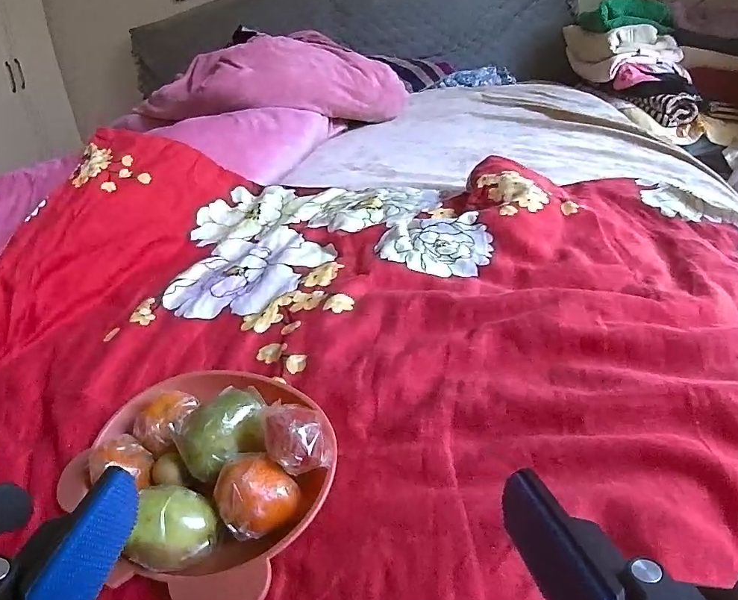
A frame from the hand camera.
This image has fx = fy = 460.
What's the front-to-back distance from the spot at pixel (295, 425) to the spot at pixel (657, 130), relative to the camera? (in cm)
around 96 cm
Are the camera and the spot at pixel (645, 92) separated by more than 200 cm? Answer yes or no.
no
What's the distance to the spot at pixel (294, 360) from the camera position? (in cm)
around 29 cm
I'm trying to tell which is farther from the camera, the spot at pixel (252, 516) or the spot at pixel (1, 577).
the spot at pixel (252, 516)
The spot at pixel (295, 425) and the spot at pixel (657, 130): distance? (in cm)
around 147 cm
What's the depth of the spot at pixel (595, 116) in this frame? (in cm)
around 85 cm
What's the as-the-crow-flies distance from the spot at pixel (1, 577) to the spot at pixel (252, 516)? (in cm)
around 14 cm
